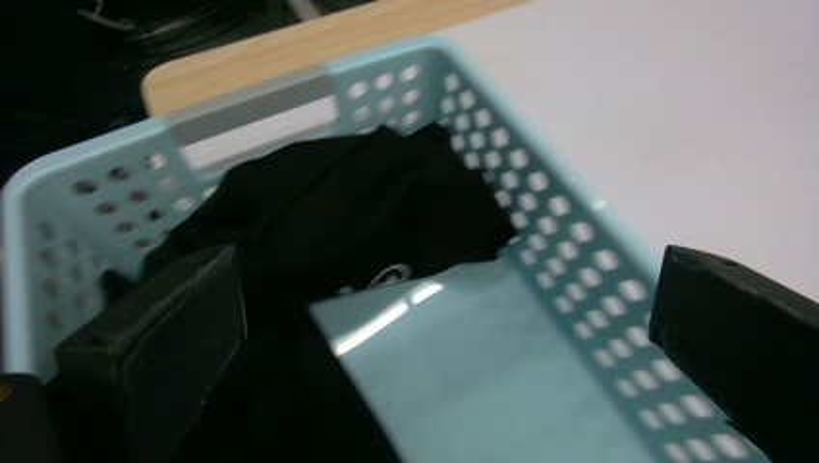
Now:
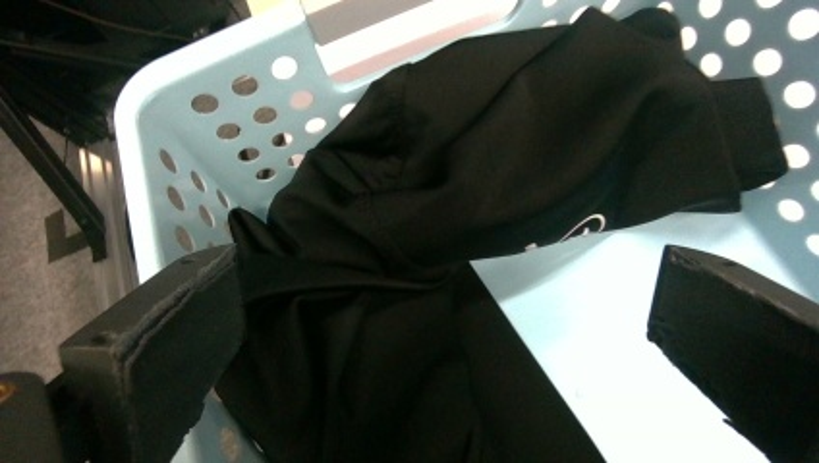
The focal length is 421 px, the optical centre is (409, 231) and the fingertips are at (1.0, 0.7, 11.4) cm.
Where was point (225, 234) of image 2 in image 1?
[95, 289]
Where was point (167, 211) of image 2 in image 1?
[39, 269]
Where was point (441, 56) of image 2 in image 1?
[278, 155]
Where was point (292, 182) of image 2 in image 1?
[160, 247]
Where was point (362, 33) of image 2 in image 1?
[219, 138]
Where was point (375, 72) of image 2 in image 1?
[229, 165]
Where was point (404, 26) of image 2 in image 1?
[251, 133]
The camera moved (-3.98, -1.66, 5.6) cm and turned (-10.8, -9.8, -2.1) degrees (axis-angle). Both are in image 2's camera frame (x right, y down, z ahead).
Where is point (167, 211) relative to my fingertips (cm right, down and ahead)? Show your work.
Match in image 1: (39, 269)
Lens distortion: small
Corrected for the turn = (39, 269) rotated by (10.8, 9.8, 2.1) degrees = (150, 179)
Shift in y = 179 - 211 = -32 px
Pixels from centre = 179 - 231 = -52 px
Depth = (focal length * move down - pixels from centre * move ahead) / shift = (421 * (-1.66) - (-52) * 5.6) / (-32) = (-698.86 - (-291.2)) / (-32) = -407.66 / (-32) = 12.7 cm
Right of the camera = (x - centre x) * depth / focal length = (167 - 409) * 12.7 / 421 = -7.3 cm
Down from the camera = (y - centre y) * depth / focal length = (211 - 231) * 12.7 / 421 = -0.6 cm
From the fingertips = (right, down, depth) - fingertips = (-7.3, -0.6, 12.7) - (1.0, 0.7, 11.4) = (-8.3, -1.3, 1.3) cm
Between the fingers? no
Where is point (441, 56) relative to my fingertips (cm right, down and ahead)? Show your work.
Match in image 1: (278, 155)
Lens distortion: small
Corrected for the turn = (278, 155) rotated by (10.8, 9.8, 2.1) degrees = (353, 70)
Shift in x = 353 - 441 = -88 px
Pixels from centre = 353 - 409 = -56 px
Depth = (focal length * move right - pixels from centre * move ahead) / shift = (421 * (-3.98) - (-56) * 5.6) / (-88) = (-1675.58 - (-313.6)) / (-88) = -1361.98 / (-88) = 15.5 cm
Right of the camera = (x - centre x) * depth / focal length = (441 - 409) * 15.5 / 421 = 1.2 cm
Down from the camera = (y - centre y) * depth / focal length = (56 - 231) * 15.5 / 421 = -6.4 cm
From the fingertips = (right, down, depth) - fingertips = (1.2, -6.4, 15.5) - (1.0, 0.7, 11.4) = (0.2, -7.1, 4.1) cm
Between the fingers? no
